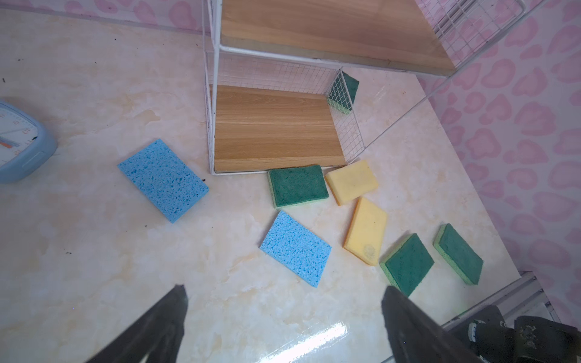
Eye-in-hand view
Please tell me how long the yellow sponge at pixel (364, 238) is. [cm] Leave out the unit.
11.5
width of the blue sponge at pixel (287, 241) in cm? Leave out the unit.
7.3
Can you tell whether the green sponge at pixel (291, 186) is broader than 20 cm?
no
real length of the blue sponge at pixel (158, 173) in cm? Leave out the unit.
12.2
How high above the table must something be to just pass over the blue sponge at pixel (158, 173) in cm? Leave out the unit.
1.6
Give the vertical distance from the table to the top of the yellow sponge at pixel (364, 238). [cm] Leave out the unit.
2.1
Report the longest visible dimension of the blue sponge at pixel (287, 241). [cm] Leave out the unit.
11.7
